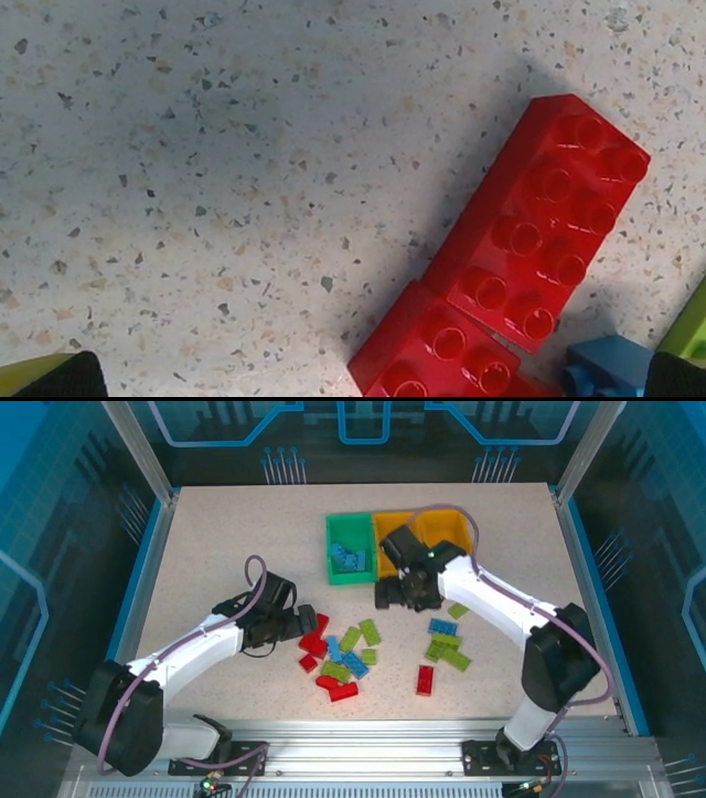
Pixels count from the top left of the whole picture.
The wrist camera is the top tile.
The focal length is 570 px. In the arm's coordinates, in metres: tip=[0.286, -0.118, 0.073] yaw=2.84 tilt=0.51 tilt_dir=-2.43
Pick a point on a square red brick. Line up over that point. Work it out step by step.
Square red brick: pixel (441, 367)
Spot straight below the gripper: (310, 292)
Gap right in the image ≈ 0.030 m
Gap up in the image ≈ -0.017 m
Image right, in the arm's axes = (cos(yaw), sin(yaw)) = (cos(2.84), sin(2.84)) = (-0.955, 0.297)
Image up, in the arm's axes = (-sin(yaw), cos(yaw)) = (-0.297, -0.955)
Move = gap right · image right + gap up · image up = 0.030 · (-0.955, 0.297) + (-0.017) · (-0.297, -0.955) = (-0.024, 0.025) m
Target = tip + move = (0.286, -0.118) + (-0.024, 0.025) = (0.262, -0.093) m
Distance to move = √((-0.024)² + 0.025²) = 0.035 m
Lined up to begin with (within 0.02 m)? 0.035 ≥ 0.02, so no
